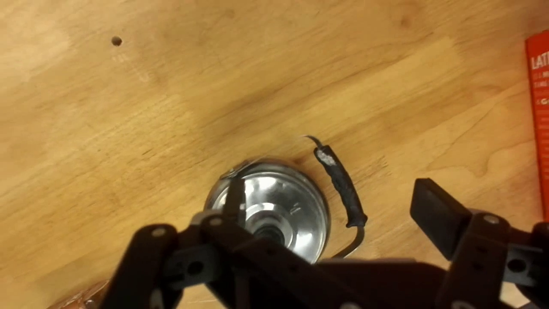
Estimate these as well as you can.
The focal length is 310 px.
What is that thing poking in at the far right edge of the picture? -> It is a red object with white lettering, perhaps a box or a book, mostly cut off by the edge.
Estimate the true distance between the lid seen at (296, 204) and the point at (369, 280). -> about 6.2 inches
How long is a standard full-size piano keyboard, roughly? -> About 1.2 metres
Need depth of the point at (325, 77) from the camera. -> about 12.3 inches
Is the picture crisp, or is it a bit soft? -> A bit soft and low-resolution
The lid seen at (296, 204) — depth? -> about 9.7 inches
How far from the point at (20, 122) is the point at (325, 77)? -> about 12.0 inches
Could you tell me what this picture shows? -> A dark gripper reaches over a wooden surface, near a shiny round metal piece of cookware with a black handle, with part of a red item at the right edge.
